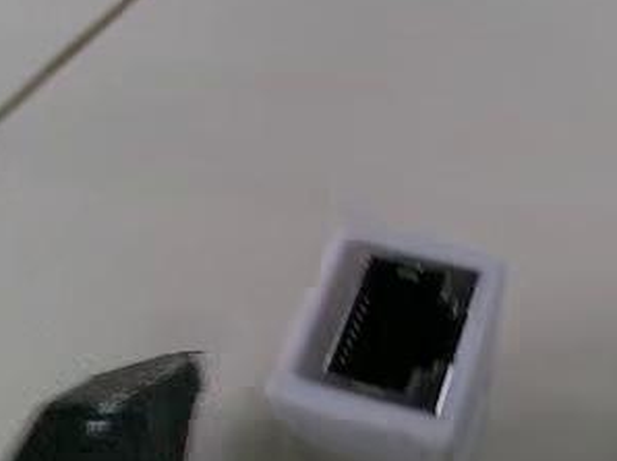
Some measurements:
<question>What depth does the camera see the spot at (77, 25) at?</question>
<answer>about 6 inches</answer>
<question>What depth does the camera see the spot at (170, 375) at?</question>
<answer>about 3 inches</answer>
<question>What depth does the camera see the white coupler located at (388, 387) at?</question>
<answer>about 3 inches</answer>
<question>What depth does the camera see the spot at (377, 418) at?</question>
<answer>about 3 inches</answer>
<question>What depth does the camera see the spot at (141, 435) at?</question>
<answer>about 3 inches</answer>
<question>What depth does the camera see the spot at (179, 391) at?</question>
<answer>about 4 inches</answer>
